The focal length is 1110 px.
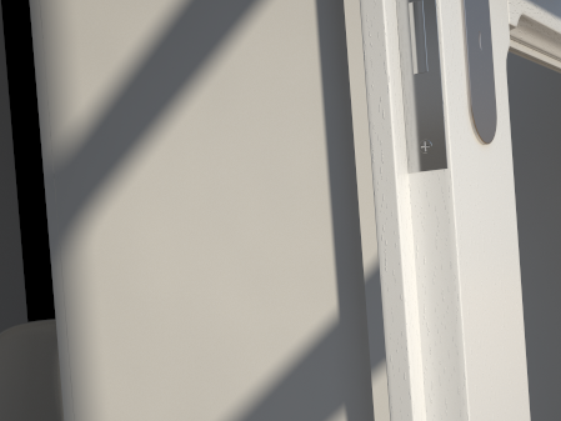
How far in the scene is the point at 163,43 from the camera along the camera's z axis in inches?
58.3

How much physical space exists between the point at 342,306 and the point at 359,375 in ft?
0.28

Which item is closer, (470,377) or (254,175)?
(470,377)

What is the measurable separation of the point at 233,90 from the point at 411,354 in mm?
889

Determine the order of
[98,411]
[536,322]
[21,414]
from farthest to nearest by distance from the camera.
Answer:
[21,414] > [98,411] > [536,322]

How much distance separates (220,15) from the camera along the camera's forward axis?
1436 mm

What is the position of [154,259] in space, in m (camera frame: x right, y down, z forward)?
(-0.17, 0.07, 1.48)

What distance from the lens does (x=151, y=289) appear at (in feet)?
4.88

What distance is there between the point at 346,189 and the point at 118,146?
353 millimetres

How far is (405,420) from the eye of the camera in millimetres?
572

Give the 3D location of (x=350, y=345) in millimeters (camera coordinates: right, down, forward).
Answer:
(85, 164, 1334)

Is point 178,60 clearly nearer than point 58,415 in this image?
Yes

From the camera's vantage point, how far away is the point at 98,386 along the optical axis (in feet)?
5.02

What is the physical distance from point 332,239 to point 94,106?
0.41 metres

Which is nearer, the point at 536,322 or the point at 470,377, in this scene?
the point at 470,377

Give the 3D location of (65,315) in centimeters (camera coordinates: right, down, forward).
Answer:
(-31, 15, 156)

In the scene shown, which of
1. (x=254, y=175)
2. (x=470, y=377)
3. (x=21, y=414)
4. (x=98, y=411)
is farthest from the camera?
(x=21, y=414)

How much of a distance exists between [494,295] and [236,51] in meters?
0.86

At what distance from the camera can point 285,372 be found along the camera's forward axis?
4.53ft

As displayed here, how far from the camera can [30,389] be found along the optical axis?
2.49 m

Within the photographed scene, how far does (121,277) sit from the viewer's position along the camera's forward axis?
1512 millimetres

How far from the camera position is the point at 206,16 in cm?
145

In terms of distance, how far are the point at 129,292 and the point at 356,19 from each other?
49 centimetres
